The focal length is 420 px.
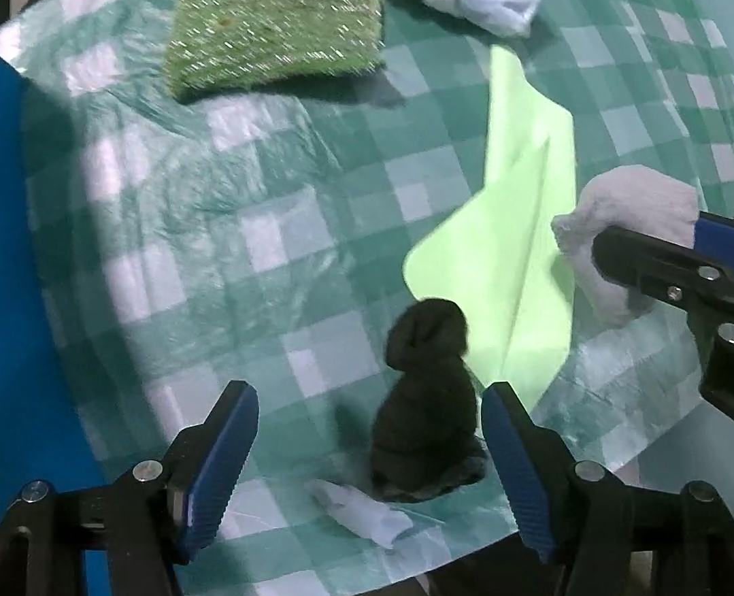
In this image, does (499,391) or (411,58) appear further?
(411,58)

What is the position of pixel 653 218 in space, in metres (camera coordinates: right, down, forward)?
(0.096, -0.025, 0.114)

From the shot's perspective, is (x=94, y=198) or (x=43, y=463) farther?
(x=94, y=198)

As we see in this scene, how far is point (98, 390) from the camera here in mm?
166

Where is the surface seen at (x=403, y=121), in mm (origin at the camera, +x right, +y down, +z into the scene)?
(17, -83, 185)

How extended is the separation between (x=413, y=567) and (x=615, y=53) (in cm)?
33.5

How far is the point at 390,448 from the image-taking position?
0.158 m

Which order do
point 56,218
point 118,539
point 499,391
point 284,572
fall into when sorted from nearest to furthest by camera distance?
point 118,539 → point 499,391 → point 56,218 → point 284,572

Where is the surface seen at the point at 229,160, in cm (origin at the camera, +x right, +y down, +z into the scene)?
(-6.2, -6.1, 17.3)

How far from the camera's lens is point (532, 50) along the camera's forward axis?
195mm

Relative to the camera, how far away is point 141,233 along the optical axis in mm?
168

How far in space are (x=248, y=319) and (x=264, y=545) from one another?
11.6cm

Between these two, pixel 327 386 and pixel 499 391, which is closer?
pixel 499 391

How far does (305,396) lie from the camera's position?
7.13 inches

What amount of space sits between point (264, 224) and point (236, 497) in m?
0.129

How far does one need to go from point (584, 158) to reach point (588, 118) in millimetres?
28

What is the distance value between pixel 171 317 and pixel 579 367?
0.205 m

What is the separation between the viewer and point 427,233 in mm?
188

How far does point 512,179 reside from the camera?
18.7 cm

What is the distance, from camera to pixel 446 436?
0.153 metres

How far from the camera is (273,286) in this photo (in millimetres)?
178

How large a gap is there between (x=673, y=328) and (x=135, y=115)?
1.074 ft

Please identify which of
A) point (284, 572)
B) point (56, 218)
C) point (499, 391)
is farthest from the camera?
point (284, 572)
